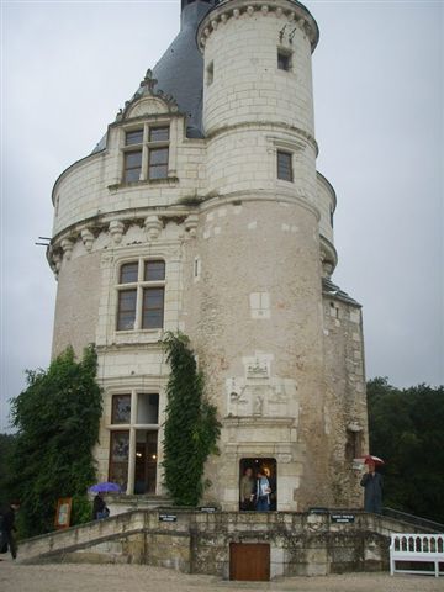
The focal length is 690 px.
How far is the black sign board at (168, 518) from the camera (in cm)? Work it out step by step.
Endpoints: (159, 517), (176, 518)
Actual size ≈ 34.8 cm
Size in the image = √((176 - 159)² + (518 - 517)²) = 17 px
Distance = focal length × actual size / size in the image = 690 × 34.8 / 17 = 1412.5 cm
